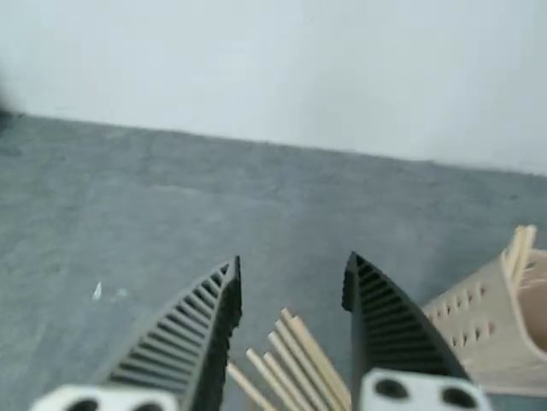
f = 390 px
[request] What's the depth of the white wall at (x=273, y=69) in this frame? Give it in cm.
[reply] Maybe 40cm.
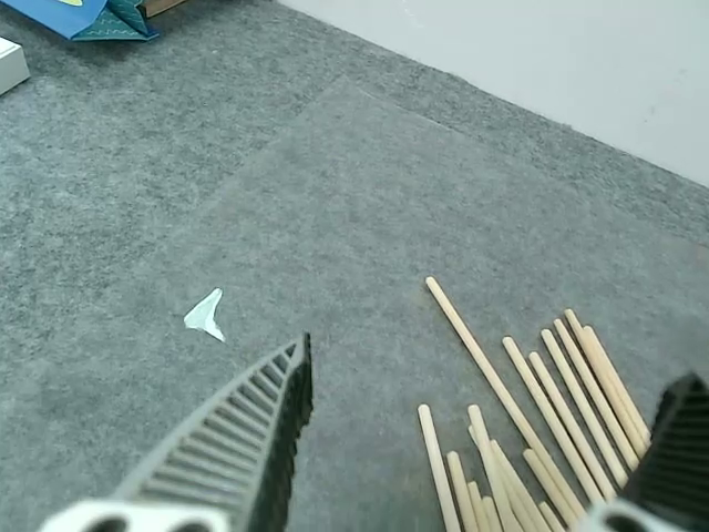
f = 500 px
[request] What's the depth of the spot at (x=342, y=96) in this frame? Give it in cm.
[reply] Maybe 39cm.
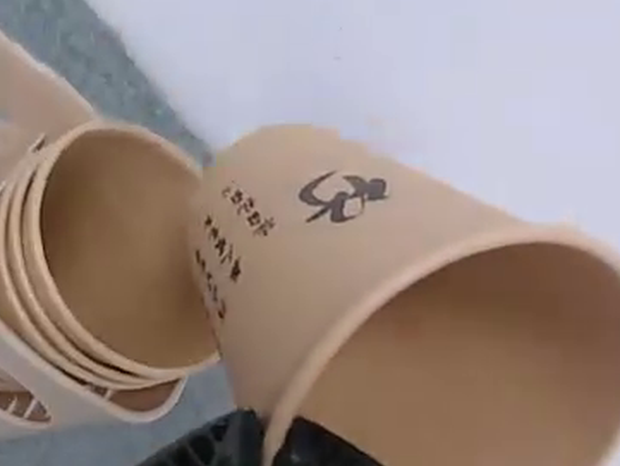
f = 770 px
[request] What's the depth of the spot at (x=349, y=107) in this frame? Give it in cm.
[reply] Maybe 49cm.
